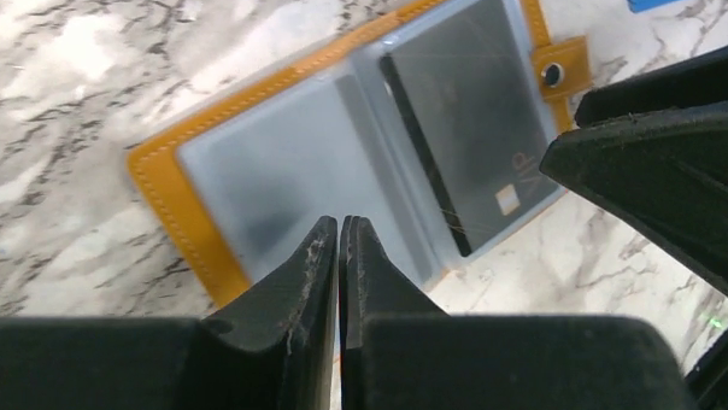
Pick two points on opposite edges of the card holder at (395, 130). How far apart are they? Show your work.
Actual size: about 9.5 cm
Edge pixels: (325, 46), (443, 272)
Size in pixels = sqrt((443 - 325)^2 + (272 - 46)^2) = 255 px
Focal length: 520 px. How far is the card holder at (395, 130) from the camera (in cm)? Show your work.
Depth = focal length * actual size / size in pixels = 520 * 9.5 / 255 = 19.4 cm
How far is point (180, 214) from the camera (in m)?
0.159
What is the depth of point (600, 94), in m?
0.178
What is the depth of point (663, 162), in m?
0.139
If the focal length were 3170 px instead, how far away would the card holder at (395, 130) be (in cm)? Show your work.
Depth = focal length * actual size / size in pixels = 3170 * 9.5 / 255 = 118.1 cm
